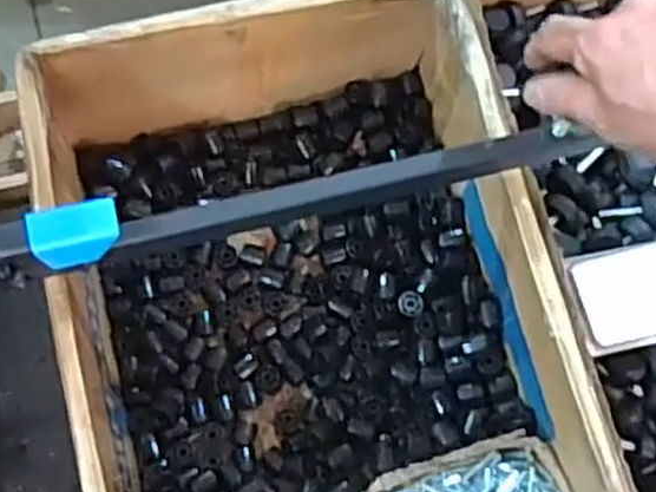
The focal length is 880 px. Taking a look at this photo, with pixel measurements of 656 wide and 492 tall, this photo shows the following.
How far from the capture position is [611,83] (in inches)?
19.17

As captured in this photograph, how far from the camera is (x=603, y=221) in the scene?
79.7 cm

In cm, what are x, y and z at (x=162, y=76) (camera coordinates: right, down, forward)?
(-13.4, -13.4, 71.7)

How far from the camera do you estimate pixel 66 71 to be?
2.245 feet

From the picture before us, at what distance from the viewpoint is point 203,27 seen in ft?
2.26

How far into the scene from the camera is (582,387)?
595mm

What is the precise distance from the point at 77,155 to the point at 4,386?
0.23 meters

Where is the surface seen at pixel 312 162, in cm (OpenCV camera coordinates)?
(-1.5, -7.4, 80.9)

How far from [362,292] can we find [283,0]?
24.6 centimetres

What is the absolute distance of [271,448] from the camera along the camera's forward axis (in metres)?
0.73

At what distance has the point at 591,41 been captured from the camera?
0.50m

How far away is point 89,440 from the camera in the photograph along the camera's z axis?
1.835ft

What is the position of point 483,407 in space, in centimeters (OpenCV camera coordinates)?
(12.9, 13.6, 72.3)

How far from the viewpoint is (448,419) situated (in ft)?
2.37
